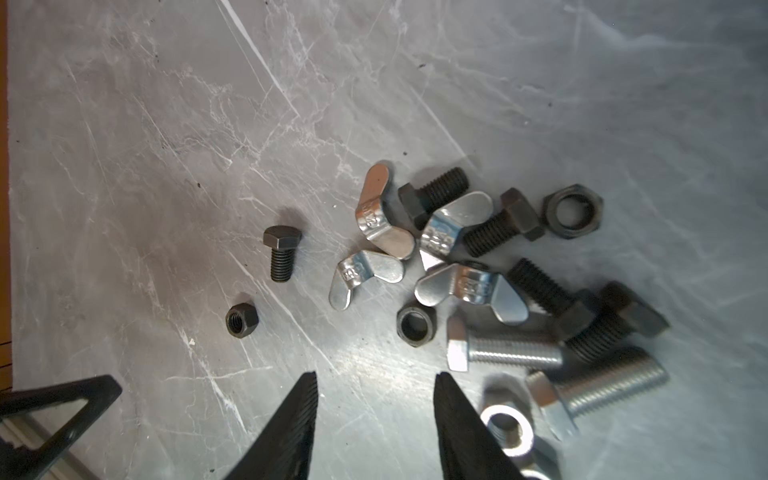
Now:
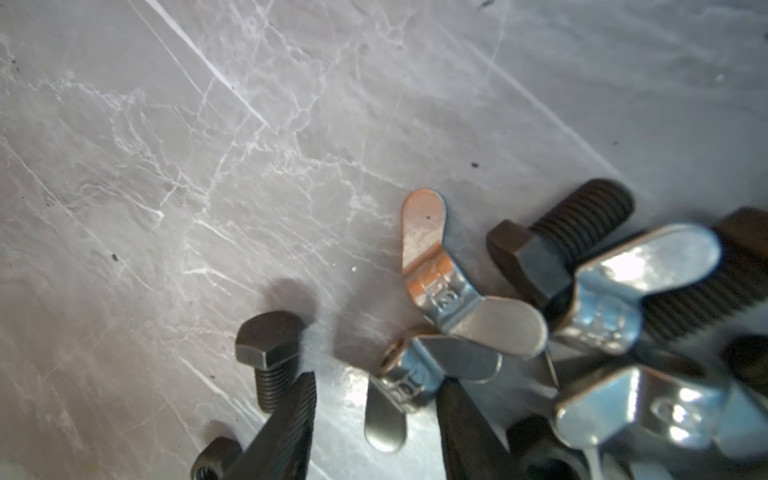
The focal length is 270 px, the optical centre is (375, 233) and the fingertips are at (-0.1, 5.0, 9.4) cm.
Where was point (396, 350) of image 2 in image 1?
[350, 254]
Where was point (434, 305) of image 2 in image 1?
[366, 227]
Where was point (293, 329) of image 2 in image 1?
[295, 234]
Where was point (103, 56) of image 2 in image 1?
[211, 61]
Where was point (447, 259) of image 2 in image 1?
[378, 202]
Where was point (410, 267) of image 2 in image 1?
[360, 205]
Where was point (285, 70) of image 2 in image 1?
[313, 86]
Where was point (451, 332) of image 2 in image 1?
[373, 241]
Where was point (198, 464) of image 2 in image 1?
[231, 311]
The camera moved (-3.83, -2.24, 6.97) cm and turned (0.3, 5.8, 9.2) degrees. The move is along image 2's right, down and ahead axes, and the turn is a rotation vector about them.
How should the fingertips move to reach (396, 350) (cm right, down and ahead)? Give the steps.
Match in image 1: (350, 254)
Lens distortion: small
Corrected for the turn = (350, 254) rotated by (-0.3, -5.8, -9.2) degrees = (326, 262)
Disparity in y = 262 - 350 = -88 px
Pixels from centre = 262 - 233 = 29 px
Depth = (focal length * move down - pixels from centre * move ahead) / disparity = (270 * (-2.24) - 29 * 6.97) / (-88) = (-604.8 - 202.13) / (-88) = -806.93 / (-88) = 9.2 cm
Right of the camera: about 0.7 cm
Down from the camera: about 3.7 cm
From the fingertips = (right, down, depth) - fingertips = (0.7, 3.7, 9.2) - (-0.1, 5.0, 9.4) = (0.8, -1.3, -0.2) cm
Between the fingers? maybe
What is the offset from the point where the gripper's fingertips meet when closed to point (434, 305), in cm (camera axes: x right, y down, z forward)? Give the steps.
Match in image 1: (366, 227)
Lens distortion: small
Corrected for the turn = (366, 227) rotated by (-0.3, -5.8, -9.2) degrees = (338, 232)
Disparity in x = 338 - 434 = -96 px
Pixels from centre = 338 - 375 = -37 px
Depth = (focal length * move right - pixels from centre * move ahead) / disparity = (270 * (-3.83) - (-37) * 6.97) / (-96) = (-1034.1 - (-257.89)) / (-96) = -776.21 / (-96) = 8.1 cm
Right of the camera: about 1.8 cm
Down from the camera: about 2.0 cm
From the fingertips = (right, down, depth) - fingertips = (1.8, 2.0, 8.1) - (-0.1, 5.0, 9.4) = (1.9, -3.0, -1.3) cm
Between the fingers? no
